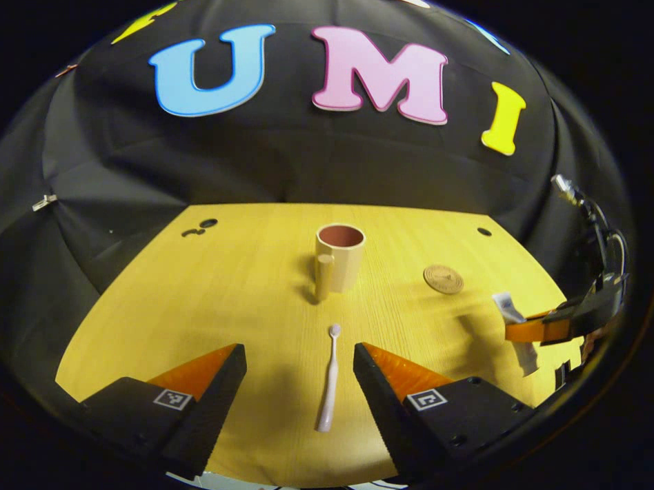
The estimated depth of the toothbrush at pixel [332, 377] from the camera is 22.7 cm.
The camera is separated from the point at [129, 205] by 47.0 cm.
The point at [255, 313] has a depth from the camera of 30.8 cm.
